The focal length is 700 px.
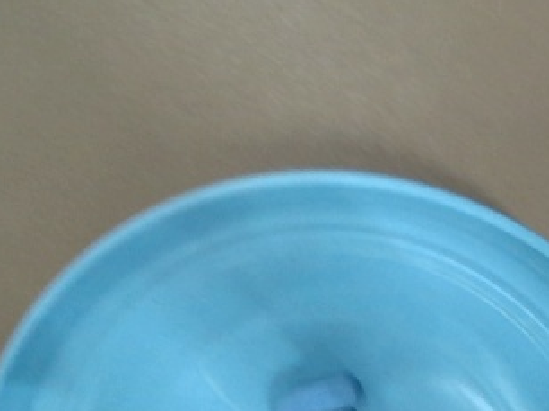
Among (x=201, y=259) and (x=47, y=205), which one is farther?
(x=47, y=205)

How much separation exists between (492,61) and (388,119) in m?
0.03

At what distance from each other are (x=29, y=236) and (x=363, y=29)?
0.384 feet

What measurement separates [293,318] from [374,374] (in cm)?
2.7

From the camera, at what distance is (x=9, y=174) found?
216 millimetres

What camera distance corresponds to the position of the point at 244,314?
0.20 m

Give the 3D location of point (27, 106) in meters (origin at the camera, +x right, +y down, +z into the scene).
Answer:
(-0.074, -0.029, 0.215)

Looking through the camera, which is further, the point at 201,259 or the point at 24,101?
the point at 24,101

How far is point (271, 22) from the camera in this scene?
0.661 feet

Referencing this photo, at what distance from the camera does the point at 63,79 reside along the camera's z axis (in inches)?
8.37

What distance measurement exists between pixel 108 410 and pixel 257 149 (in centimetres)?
8.8

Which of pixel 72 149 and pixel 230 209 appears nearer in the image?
pixel 230 209

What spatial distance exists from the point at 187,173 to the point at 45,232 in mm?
48

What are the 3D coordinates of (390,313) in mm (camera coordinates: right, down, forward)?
(32, 30, 188)

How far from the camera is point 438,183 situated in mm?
194

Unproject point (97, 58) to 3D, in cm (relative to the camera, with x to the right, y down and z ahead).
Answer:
(-5.2, -4.3, 21.1)

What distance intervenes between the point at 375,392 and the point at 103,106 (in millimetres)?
115

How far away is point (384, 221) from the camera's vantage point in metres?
0.18

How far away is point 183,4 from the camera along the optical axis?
0.21 metres

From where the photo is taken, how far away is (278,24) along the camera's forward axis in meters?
0.20

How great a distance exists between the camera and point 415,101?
0.20 meters
